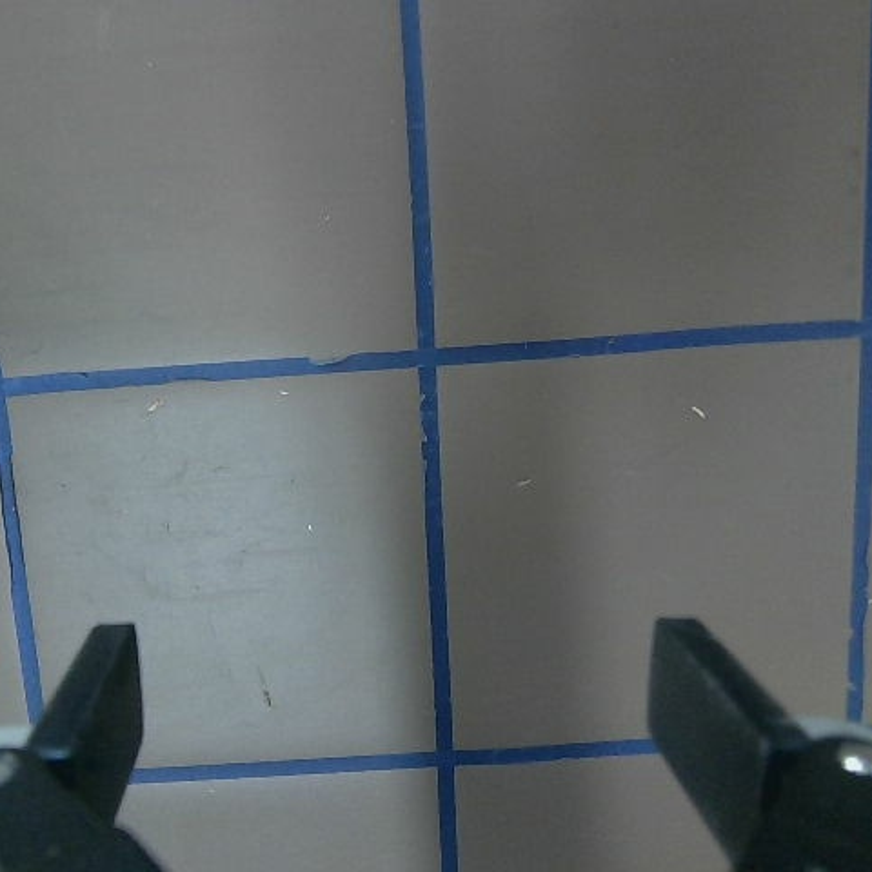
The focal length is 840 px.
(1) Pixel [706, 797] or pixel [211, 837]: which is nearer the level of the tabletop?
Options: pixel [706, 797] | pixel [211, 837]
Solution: pixel [211, 837]
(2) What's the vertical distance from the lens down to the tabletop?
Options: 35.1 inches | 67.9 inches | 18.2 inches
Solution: 18.2 inches
